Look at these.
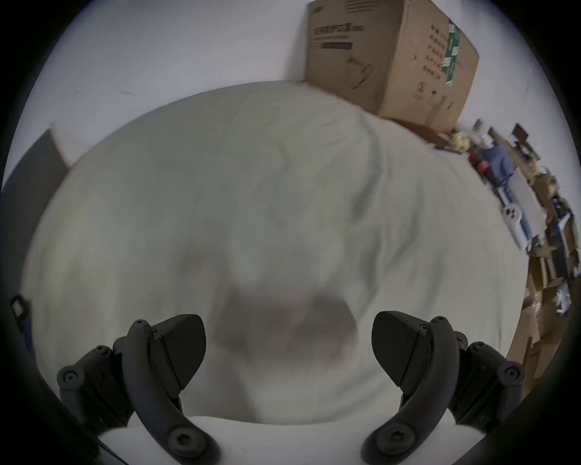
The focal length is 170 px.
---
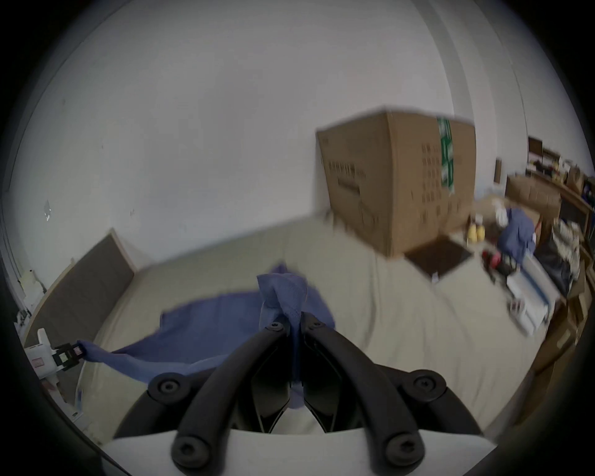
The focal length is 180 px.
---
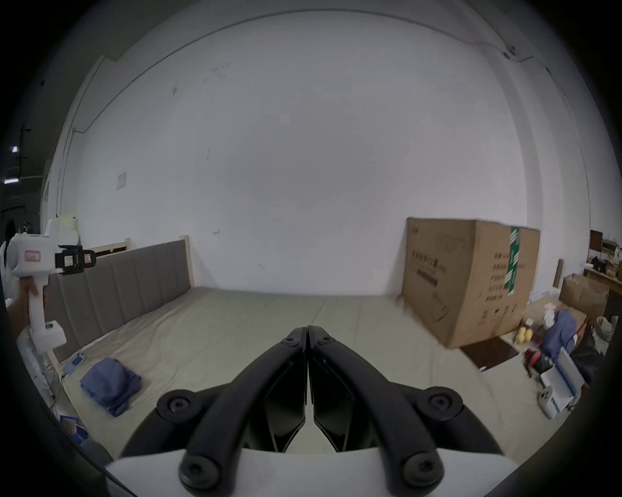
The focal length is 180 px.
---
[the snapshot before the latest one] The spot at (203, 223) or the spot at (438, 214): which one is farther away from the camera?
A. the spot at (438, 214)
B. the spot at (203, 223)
B. the spot at (203, 223)
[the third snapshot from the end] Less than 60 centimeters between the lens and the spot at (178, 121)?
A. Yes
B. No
A. Yes
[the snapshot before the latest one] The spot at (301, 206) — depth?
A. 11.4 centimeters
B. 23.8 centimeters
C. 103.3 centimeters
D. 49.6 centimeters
C. 103.3 centimeters
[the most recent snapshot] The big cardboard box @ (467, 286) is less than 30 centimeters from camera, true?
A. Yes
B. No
B. No
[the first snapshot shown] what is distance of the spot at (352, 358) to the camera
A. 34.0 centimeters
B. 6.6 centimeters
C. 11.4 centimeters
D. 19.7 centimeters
C. 11.4 centimeters
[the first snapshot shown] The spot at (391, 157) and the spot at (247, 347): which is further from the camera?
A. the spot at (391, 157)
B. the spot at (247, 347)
A. the spot at (391, 157)
